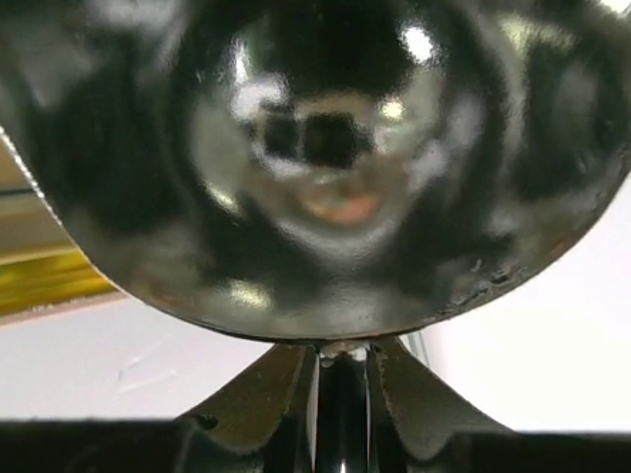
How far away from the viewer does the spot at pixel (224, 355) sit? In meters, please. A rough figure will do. 0.63 m.
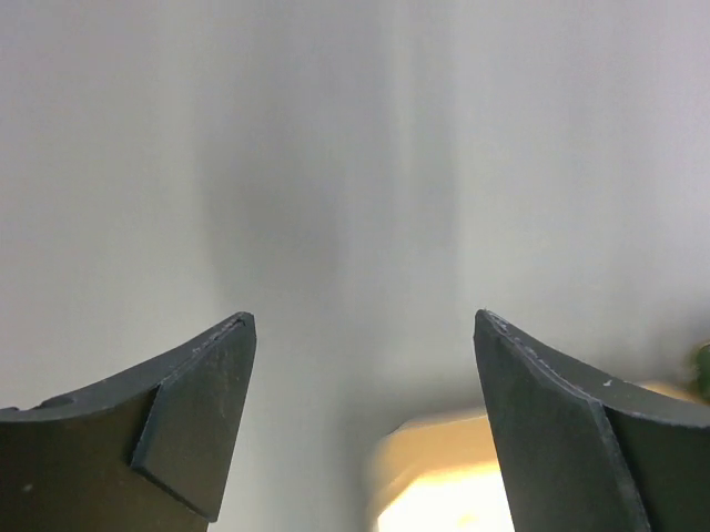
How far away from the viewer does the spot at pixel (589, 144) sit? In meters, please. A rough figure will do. 0.24 m.
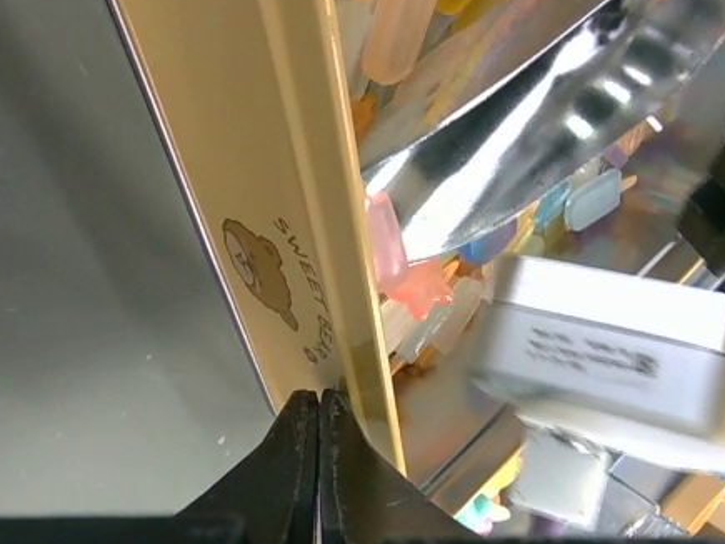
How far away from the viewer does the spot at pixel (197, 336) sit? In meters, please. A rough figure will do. 0.16 m.
